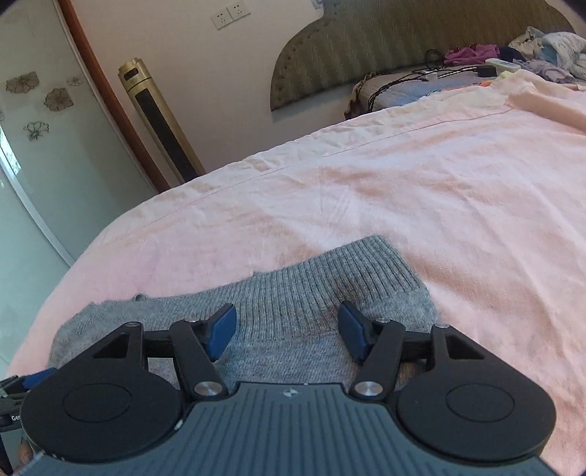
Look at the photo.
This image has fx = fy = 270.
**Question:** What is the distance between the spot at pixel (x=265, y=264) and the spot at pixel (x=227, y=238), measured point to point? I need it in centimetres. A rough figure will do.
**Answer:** 9 centimeters

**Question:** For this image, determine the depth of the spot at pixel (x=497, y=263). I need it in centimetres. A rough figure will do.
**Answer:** 12 centimeters

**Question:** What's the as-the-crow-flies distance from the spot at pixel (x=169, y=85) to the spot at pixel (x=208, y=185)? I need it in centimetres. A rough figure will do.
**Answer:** 97 centimeters

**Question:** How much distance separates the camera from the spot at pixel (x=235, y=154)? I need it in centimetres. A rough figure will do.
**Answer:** 128 centimeters

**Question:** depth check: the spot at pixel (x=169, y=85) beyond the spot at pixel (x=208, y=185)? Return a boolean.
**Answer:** true

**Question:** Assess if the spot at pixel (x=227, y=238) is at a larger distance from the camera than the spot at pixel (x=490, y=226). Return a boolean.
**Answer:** true

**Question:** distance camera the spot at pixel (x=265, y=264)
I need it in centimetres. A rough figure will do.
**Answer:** 23 centimeters

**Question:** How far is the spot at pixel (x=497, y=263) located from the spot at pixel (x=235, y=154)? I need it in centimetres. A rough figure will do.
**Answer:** 130 centimeters

